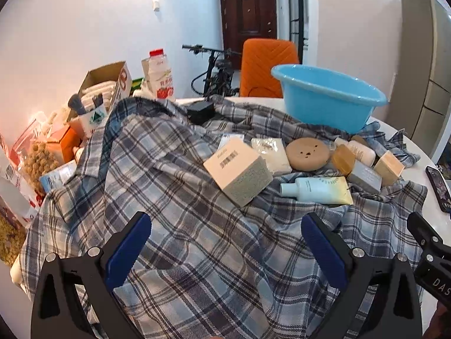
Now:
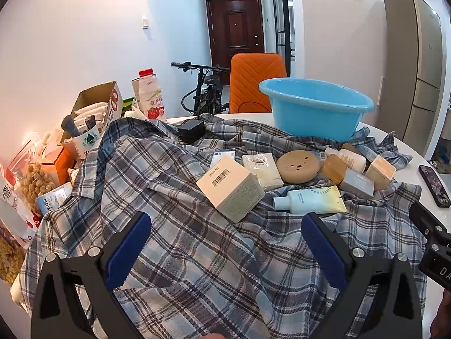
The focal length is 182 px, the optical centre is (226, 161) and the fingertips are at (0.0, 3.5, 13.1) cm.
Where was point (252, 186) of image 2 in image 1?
[260, 170]
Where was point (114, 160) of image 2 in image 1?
[120, 138]
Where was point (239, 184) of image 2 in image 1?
[247, 167]
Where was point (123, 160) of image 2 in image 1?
[130, 139]
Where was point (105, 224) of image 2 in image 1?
[108, 203]
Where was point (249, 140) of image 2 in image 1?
[259, 124]
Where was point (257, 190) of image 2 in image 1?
[265, 174]
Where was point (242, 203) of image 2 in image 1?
[249, 187]
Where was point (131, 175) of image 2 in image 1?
[137, 153]
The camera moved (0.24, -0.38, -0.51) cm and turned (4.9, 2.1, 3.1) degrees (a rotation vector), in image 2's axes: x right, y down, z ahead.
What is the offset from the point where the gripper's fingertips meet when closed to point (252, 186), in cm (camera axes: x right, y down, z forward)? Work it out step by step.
Match in image 1: (260, 170)
Lens distortion: small
Corrected for the turn = (260, 170) rotated by (-4.9, -2.1, -3.1) degrees = (254, 184)
Shift in x = 254 - 252 = 2 px, too small to triangulate
Estimated depth ≈ 22.0 cm
Right of the camera ≈ 3.3 cm
Down from the camera ≈ 3.1 cm
Offset = (right, down, depth) - fingertips = (3.3, 3.1, 22.0) - (0.0, 3.5, 13.1) = (3.3, -0.4, 8.9) cm
Would closing now pinch that exact spot? no
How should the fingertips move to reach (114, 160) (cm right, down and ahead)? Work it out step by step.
Match in image 1: (120, 138)
Lens distortion: too large to triangulate
Estimated depth ≈ 28.7 cm
Right of the camera ≈ -20.5 cm
Down from the camera ≈ -0.1 cm
Offset = (right, down, depth) - fingertips = (-20.5, -0.1, 28.7) - (0.0, 3.5, 13.1) = (-20.5, -3.6, 15.6) cm
Would closing now pinch that exact spot? no
